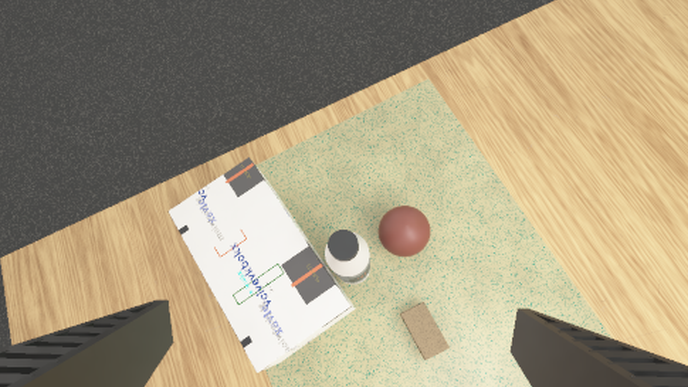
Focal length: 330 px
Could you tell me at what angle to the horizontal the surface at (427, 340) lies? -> about 1 degree
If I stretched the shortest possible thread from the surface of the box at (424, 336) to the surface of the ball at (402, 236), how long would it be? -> about 2.3 inches
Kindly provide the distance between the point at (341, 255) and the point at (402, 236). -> about 4.4 inches
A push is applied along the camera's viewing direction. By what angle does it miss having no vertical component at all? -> about 68 degrees
